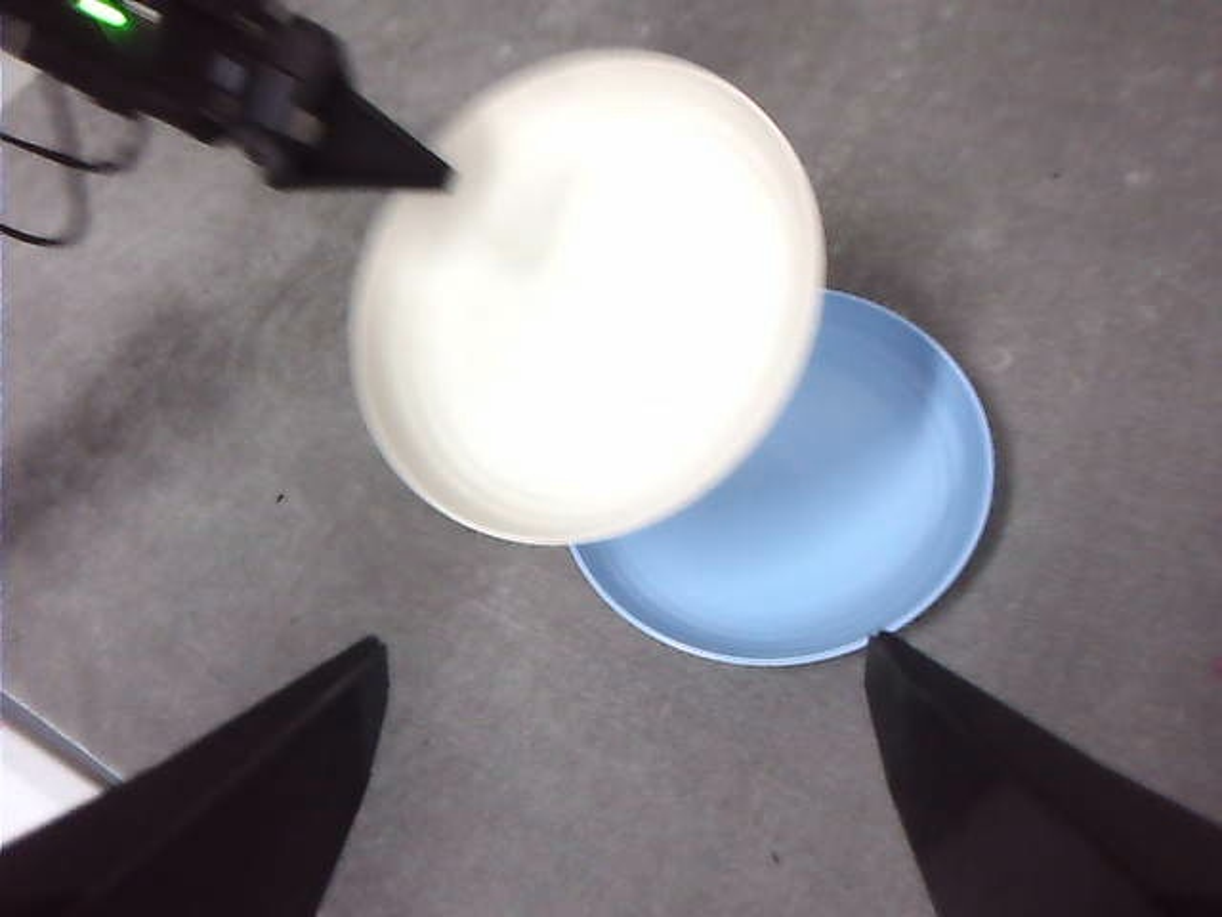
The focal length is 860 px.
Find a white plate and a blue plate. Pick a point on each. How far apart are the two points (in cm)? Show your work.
White plate: at (594, 295), depth ≈ 35.7 cm
Blue plate: at (841, 518), depth ≈ 40.2 cm
Offset across the image ≈ 14.9 cm
Depth offset = 40.2 - 35.7 = 4.5 cm
Total distance = √(offset across the image² + depth offset²) = √(14.9² + 4.5²) = 15.6 cm
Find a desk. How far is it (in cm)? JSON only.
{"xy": [1070, 190], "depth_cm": 47.0}
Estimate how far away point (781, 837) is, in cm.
34.5
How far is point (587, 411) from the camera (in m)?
0.352
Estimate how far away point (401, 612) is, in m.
0.425
